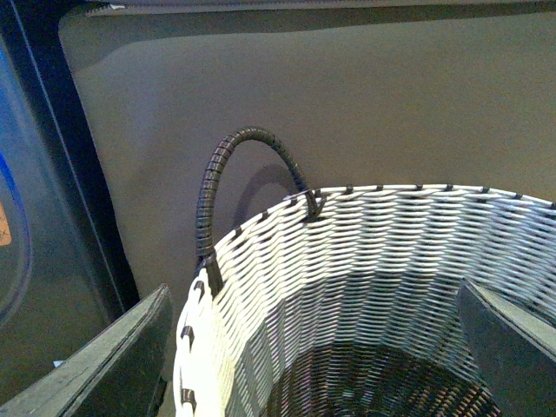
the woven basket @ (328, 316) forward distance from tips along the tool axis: 24 cm
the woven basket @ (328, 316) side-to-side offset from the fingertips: right: 6 cm
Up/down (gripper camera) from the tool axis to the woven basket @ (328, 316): down
